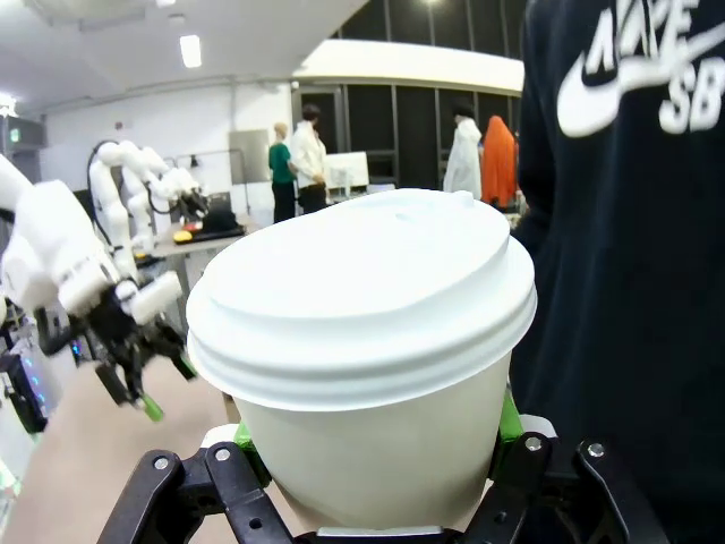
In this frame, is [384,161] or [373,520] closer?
[373,520]

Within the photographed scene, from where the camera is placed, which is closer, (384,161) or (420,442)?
(420,442)

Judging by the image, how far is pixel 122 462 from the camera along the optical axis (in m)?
0.50

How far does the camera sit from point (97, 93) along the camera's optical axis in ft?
14.93

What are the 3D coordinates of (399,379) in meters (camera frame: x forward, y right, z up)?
(0.070, 0.006, -0.017)

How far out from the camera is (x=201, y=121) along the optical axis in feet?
18.06

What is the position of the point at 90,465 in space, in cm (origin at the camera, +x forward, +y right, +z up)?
(48.4, -41.3, -27.7)

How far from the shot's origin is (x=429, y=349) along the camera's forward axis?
0.225 feet

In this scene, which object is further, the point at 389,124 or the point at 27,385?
the point at 389,124

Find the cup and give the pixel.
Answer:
(363, 295)

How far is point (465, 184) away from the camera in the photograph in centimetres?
359.9

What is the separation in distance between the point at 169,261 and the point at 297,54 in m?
3.58

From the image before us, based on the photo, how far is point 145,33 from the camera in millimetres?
2926

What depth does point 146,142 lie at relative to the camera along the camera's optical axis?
207.84 inches

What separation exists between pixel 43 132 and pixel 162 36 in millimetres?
3143

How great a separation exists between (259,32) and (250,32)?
0.10 m

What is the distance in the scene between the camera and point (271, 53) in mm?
4452

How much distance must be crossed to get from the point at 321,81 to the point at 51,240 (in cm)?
628.3
